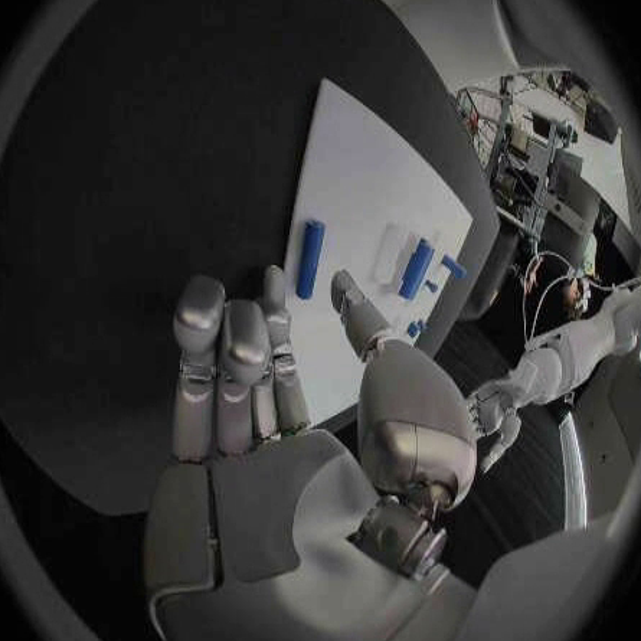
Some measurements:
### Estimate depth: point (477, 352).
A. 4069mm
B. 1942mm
B

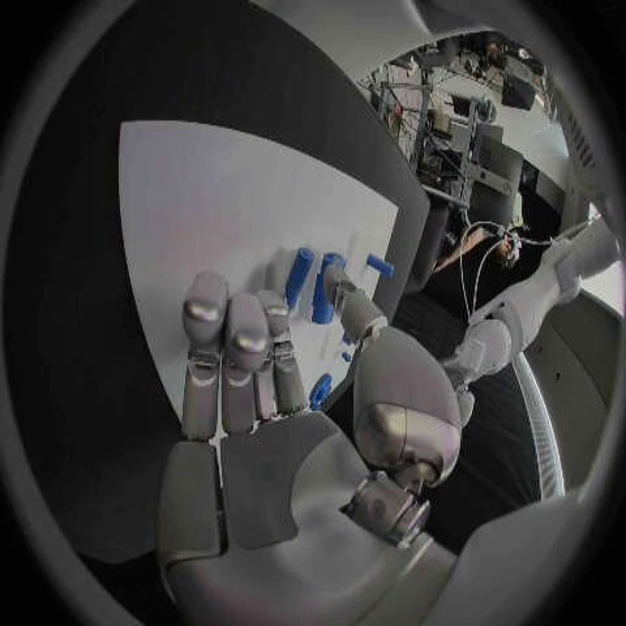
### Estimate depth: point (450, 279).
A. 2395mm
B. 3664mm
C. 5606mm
A

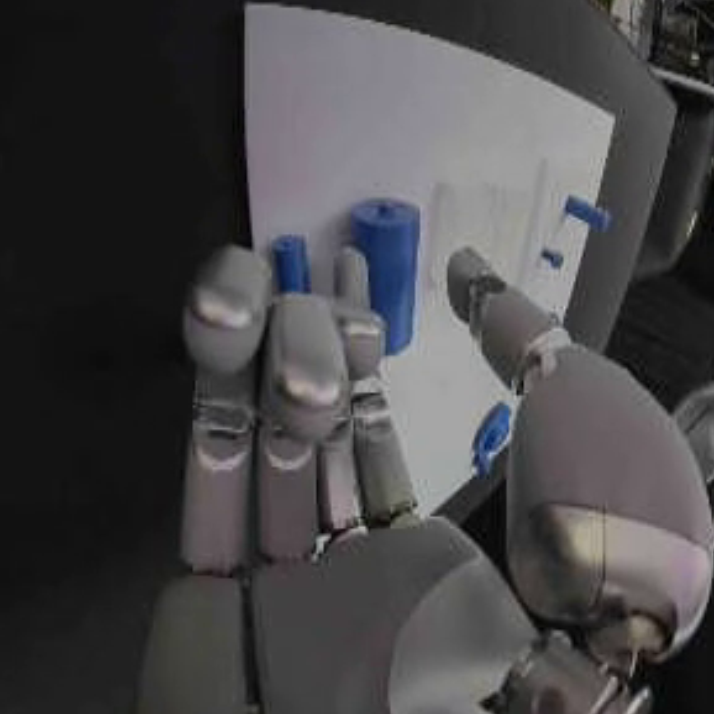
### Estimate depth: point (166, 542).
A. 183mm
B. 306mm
A

